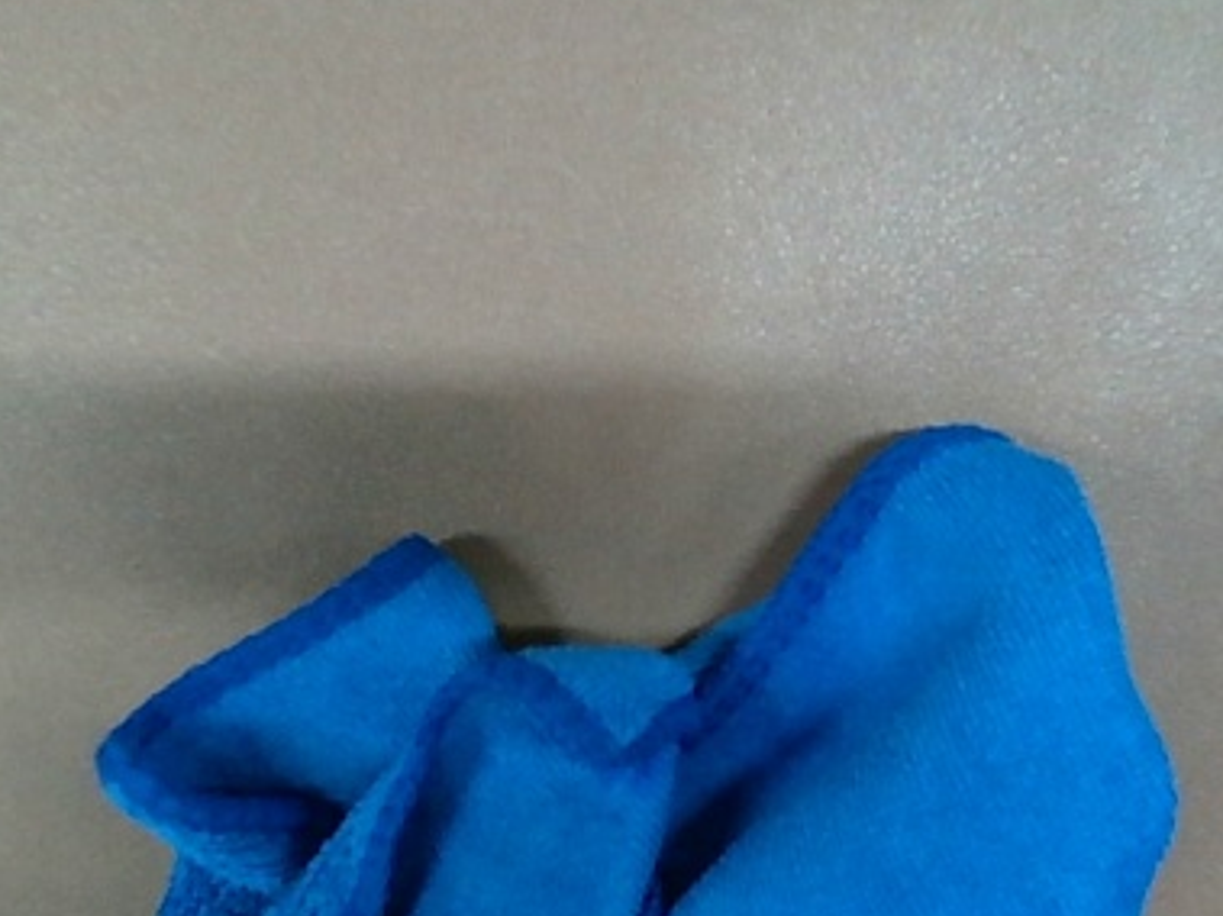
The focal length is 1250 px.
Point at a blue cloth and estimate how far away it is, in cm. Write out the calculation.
Location: (882, 798)
Edge pixels: (163, 836), (1172, 798)
Size in the image = sqrt((1172 - 163)^2 + (836 - 798)^2) = 1010 px
Actual size: about 12.5 cm
Distance = focal length * actual size / size in the image = 1250 * 12.5 / 1010 = 15.5 cm
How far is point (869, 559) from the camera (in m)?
0.152
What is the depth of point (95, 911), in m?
0.179
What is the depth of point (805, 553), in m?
0.156
